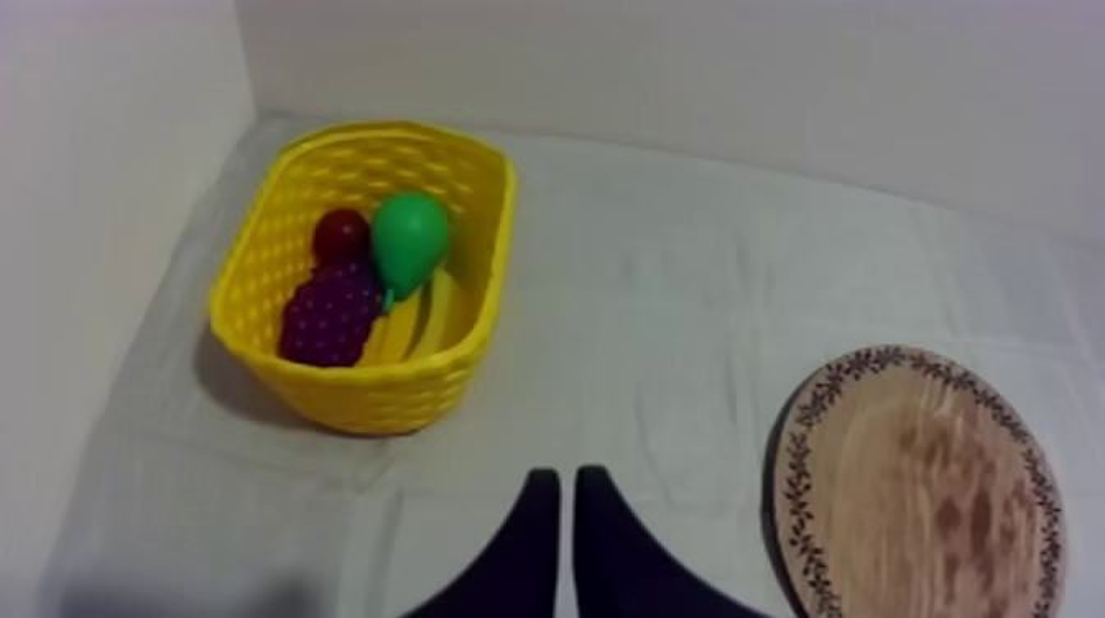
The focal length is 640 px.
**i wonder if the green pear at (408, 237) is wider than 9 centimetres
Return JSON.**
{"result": false}

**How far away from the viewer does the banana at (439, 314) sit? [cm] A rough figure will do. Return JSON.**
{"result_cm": 50}

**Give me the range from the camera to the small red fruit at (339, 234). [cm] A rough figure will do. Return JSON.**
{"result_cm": 48}

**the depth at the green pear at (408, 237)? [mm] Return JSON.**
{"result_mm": 466}

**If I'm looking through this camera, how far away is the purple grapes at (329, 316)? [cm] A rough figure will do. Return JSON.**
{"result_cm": 43}

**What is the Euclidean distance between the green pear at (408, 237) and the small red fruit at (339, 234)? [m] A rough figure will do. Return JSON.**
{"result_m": 0.06}

